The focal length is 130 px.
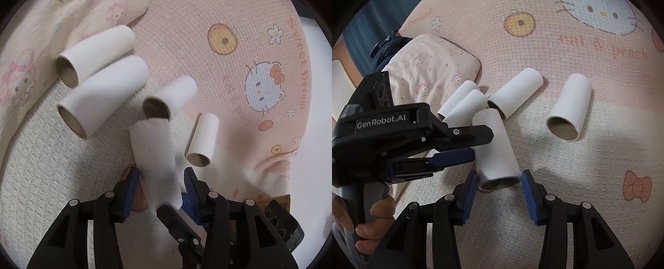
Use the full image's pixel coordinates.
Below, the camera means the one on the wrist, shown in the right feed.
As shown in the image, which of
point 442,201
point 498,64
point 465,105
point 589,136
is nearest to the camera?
point 442,201

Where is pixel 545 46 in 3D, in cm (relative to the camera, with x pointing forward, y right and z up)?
(19.6, 9.5, 19.1)

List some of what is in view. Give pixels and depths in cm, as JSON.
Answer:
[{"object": "folded cartoon cloth", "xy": [425, 67], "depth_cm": 23.2}]

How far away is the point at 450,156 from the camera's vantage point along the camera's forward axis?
131 millimetres

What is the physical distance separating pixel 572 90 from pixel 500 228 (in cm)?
19.3

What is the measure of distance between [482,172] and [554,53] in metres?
0.26

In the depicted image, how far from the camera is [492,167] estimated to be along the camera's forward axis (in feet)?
0.38

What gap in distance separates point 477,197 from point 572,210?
4.60 inches

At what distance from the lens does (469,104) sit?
7.84 inches

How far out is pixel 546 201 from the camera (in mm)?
70

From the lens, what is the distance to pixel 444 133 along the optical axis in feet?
0.27

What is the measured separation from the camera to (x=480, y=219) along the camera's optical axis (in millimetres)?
128

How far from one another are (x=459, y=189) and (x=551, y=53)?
280 mm

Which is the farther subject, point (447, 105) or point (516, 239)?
point (447, 105)

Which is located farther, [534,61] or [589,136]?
[534,61]

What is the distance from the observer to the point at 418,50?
22.8 centimetres

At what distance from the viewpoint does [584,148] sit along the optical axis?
0.14 m

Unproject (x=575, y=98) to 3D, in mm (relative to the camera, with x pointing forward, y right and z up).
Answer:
(133, 96, 51)
